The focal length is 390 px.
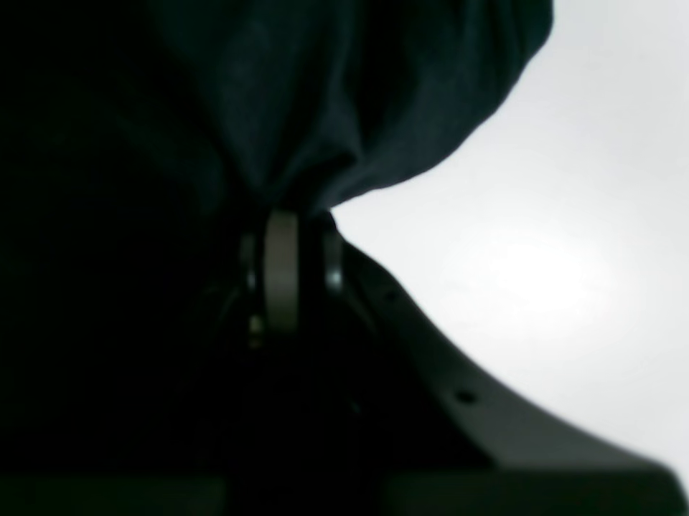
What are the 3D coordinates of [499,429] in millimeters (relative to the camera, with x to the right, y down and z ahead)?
(20, 23, 54)

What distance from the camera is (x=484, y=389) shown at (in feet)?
0.204

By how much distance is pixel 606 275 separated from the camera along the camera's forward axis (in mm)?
203

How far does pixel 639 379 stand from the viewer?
20.7 cm

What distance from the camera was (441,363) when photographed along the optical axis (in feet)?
0.220

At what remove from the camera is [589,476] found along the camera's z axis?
41 mm

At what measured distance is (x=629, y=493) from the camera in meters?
0.042

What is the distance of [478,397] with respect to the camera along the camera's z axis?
60mm

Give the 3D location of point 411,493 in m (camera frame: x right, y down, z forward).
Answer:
(0.006, 0.023, 0.039)

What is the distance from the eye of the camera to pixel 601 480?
0.134 feet

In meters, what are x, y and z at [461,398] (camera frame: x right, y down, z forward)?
(0.017, 0.021, 0.061)

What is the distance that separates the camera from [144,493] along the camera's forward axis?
3.7cm
